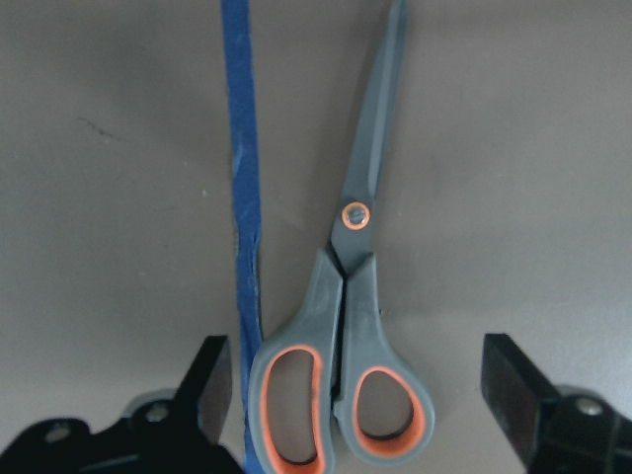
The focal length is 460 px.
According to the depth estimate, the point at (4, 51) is 16.1 cm from the camera.
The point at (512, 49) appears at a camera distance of 17.4 cm.
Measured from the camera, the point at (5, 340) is 18.1 cm away.
